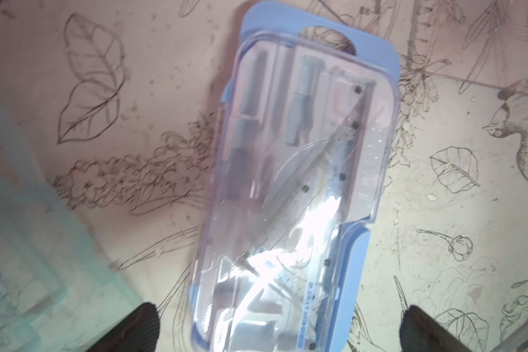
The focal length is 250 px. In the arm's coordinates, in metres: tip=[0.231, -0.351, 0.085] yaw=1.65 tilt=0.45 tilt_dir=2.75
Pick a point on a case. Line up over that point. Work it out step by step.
Case: pixel (310, 98)
Where the gripper would land: (259, 257)
Gap right in the image ≈ 0.030 m
Gap up in the image ≈ 0.092 m
Image right, in the arm's axes = (cos(yaw), sin(yaw)) = (cos(1.65), sin(1.65)) = (-0.079, 0.997)
Image up, in the arm's axes = (-sin(yaw), cos(yaw)) = (-0.997, -0.079)
Move = gap right × image right + gap up × image up = 0.030 × (-0.079, 0.997) + 0.092 × (-0.997, -0.079) = (-0.094, 0.023) m
New position = tip + move = (0.231, -0.351) + (-0.094, 0.023) = (0.137, -0.328) m
Length of the move = √((-0.094)² + 0.023²) = 0.097 m
Lined up before moving (within 0.02 m)? 0.097 ≥ 0.02, so no
